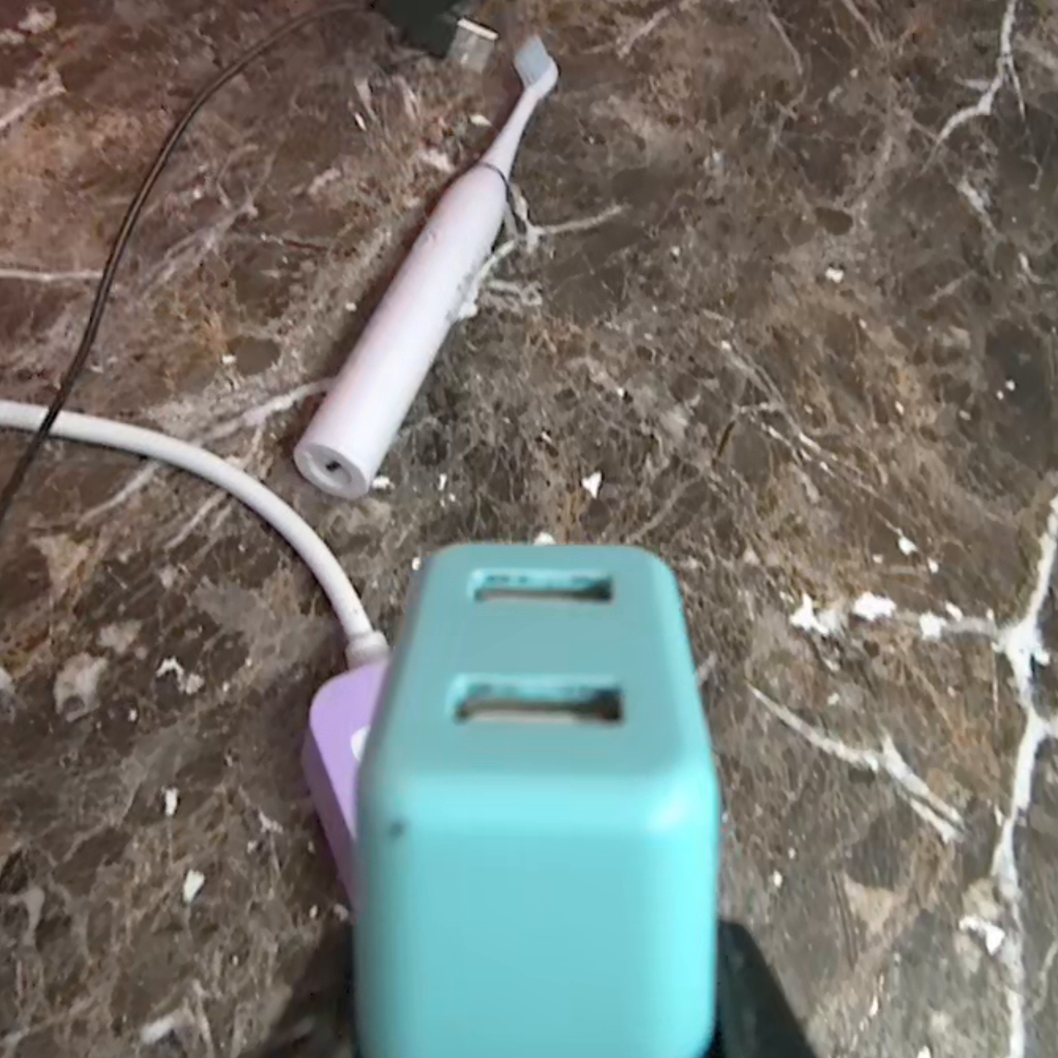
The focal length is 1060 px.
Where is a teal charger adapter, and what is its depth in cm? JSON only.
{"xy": [532, 836], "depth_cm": 7.0}
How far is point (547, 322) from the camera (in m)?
0.391
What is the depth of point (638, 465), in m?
0.363
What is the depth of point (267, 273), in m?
0.376
